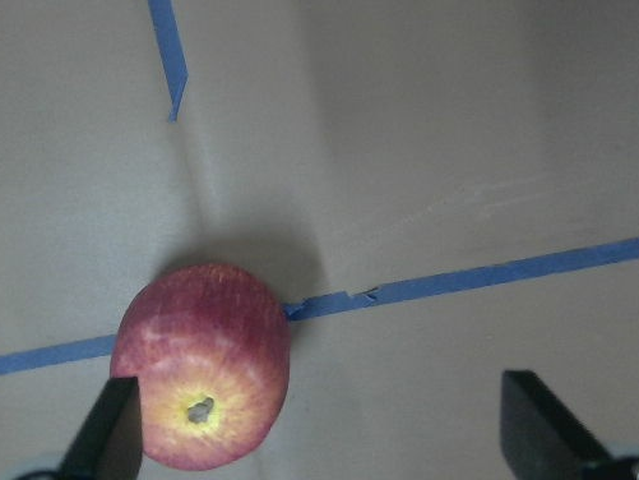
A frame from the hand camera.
The apple lies roughly 7.0cm from the fingertips.
